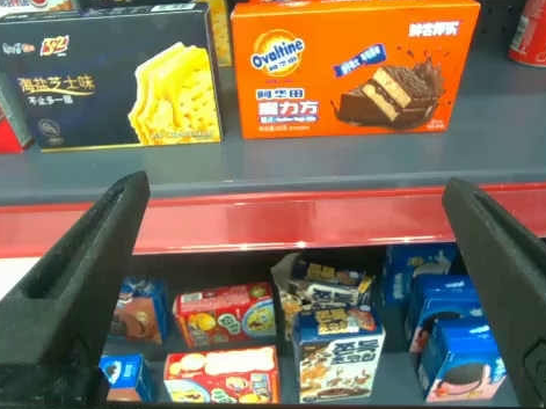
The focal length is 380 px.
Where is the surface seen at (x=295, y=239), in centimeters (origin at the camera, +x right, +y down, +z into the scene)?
(1.6, 2.5, 26.9)

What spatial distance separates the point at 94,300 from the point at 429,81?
27.6 centimetres

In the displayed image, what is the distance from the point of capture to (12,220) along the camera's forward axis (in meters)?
0.262

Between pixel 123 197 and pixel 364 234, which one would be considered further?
pixel 364 234

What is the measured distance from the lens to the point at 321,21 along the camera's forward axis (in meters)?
0.256

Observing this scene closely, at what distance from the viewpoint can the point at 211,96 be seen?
0.937 feet

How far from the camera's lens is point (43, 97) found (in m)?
0.287

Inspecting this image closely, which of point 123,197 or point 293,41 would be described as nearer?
point 123,197

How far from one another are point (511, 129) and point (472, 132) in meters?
0.038

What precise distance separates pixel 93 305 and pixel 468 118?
341 mm

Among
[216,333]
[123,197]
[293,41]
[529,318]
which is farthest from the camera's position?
[216,333]

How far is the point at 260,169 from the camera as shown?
278 mm

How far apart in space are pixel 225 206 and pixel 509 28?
18.07 inches

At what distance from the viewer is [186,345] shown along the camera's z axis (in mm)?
561

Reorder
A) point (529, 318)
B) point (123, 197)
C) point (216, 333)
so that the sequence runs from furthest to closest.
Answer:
point (216, 333) > point (123, 197) > point (529, 318)

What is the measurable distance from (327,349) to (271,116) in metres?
0.284

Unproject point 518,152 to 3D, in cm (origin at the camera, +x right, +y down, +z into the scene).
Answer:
(18.9, -4.0, 29.3)

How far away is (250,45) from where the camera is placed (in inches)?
10.45

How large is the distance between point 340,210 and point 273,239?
0.168 ft

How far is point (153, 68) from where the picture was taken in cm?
27.2

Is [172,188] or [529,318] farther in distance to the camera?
[172,188]

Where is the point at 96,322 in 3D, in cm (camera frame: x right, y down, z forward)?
(-4.1, 2.8, 8.7)

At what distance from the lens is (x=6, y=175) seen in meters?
0.277
